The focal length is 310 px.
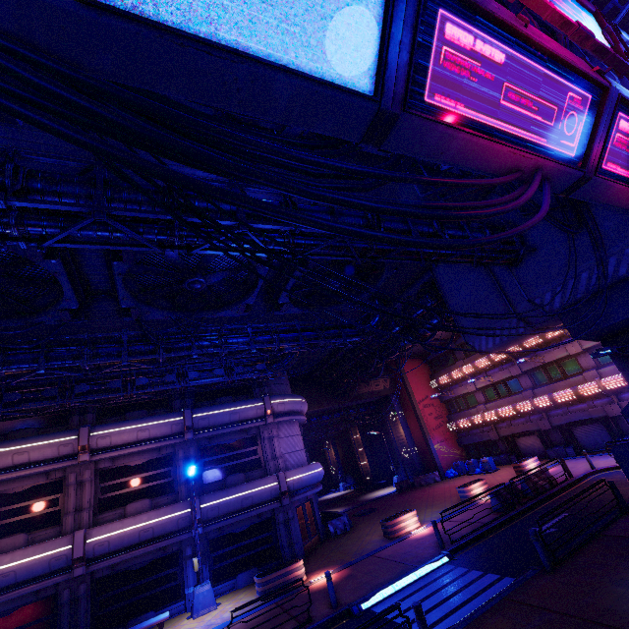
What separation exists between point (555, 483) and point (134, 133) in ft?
82.2

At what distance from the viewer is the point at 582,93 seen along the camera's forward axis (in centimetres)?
550

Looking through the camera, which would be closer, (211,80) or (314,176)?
(211,80)

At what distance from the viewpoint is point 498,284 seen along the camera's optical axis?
14281 millimetres

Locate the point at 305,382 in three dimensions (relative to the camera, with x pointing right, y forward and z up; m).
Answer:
(-0.96, 32.19, -6.99)

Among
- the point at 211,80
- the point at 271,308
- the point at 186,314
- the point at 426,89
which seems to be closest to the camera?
the point at 211,80

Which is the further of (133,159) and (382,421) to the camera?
(382,421)

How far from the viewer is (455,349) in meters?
3.98

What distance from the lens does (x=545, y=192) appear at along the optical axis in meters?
5.52

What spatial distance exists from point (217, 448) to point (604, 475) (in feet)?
74.9

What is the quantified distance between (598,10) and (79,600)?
25443mm

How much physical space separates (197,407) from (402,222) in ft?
55.1

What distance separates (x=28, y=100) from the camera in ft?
7.73

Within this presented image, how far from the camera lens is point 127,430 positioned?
16.8 meters

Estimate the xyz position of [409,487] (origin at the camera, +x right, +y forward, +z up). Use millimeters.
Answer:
(9306, 30859, -17021)

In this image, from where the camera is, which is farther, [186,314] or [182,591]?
[182,591]

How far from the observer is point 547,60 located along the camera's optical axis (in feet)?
16.1

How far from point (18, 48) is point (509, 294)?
15400mm

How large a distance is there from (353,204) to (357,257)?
593 centimetres

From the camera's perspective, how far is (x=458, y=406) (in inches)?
1335

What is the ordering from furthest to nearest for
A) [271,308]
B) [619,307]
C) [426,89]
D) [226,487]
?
[226,487]
[271,308]
[619,307]
[426,89]

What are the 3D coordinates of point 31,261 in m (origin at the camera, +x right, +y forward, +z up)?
(-7.90, 8.79, 1.47)

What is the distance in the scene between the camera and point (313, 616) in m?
11.1
